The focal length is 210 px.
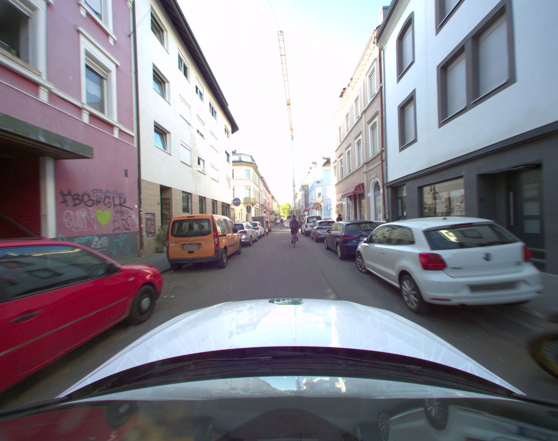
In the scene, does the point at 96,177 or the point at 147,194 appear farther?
the point at 147,194

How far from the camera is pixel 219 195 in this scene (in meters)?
19.6

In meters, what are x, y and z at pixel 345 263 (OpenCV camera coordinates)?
(2.14, 1.48, 7.18)

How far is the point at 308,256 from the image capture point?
877cm

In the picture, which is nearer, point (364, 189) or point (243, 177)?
point (364, 189)

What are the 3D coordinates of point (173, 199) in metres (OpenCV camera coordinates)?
(-6.10, -1.06, 11.62)

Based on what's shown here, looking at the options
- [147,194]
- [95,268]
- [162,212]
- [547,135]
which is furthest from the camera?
[162,212]

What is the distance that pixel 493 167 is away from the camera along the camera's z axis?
5628mm

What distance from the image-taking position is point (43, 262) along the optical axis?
7.19 ft

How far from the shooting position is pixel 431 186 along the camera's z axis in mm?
8461

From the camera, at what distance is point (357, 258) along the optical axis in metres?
6.10

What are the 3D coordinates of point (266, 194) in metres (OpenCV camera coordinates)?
(-5.37, -7.83, 67.69)

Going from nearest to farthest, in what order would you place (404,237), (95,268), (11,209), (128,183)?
(95,268), (404,237), (11,209), (128,183)

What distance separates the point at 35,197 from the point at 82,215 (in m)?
1.04

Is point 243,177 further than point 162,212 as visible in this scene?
Yes

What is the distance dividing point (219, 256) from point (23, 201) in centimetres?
517

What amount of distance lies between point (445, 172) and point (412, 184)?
1.91 metres

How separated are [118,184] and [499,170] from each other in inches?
484

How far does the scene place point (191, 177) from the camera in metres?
14.1

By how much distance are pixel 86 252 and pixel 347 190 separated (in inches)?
631

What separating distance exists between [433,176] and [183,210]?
13.0 metres

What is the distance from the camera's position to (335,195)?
2378 cm

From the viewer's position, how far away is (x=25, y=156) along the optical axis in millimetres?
5350
